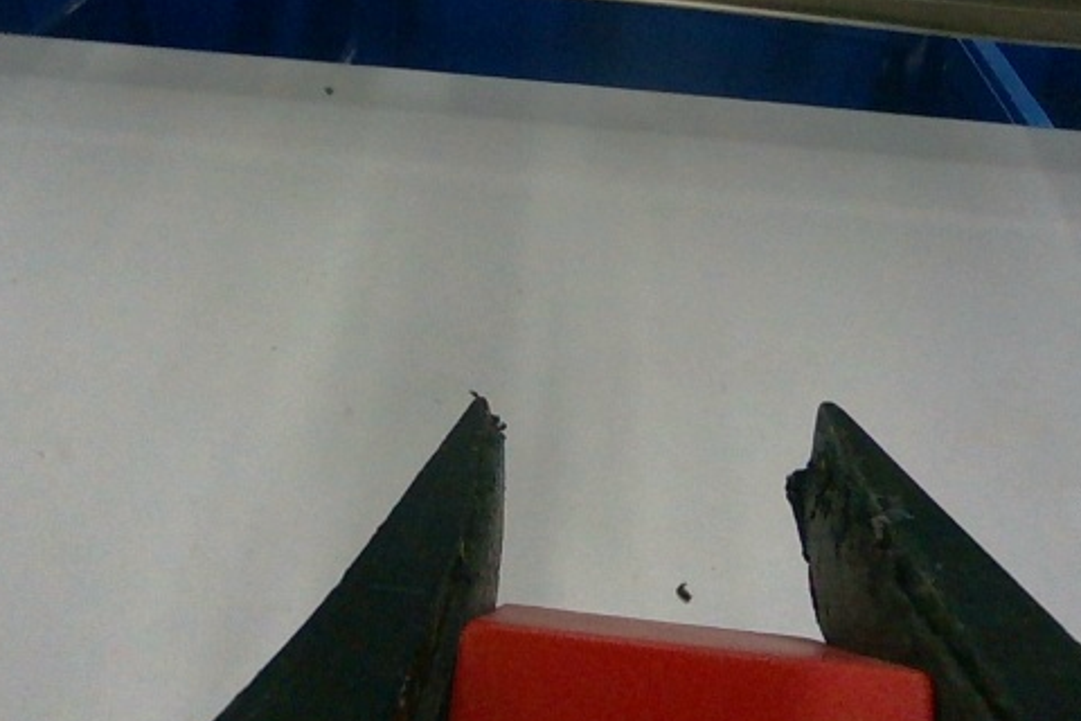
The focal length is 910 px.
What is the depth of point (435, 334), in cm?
37.6
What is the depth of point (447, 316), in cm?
38.3
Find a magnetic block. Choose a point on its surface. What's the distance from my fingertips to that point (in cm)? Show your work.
Where the fingertips would meet: pixel (648, 438), depth ≈ 10.1 cm
Magnetic block: pixel (692, 686), depth ≈ 6.4 cm
Ahead = object depth - fingertip depth = 6.4 - 10.1 = -3.7 cm
Right of the fingertips ≈ 0.0 cm
Down from the fingertips ≈ 0.9 cm
Straight-line distance = sqrt(ahead^2 + right^2 + down^2) = sqrt((-3.7)^2 + 0.0^2 + 0.9^2) = 3.8 cm
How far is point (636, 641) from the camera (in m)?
0.07
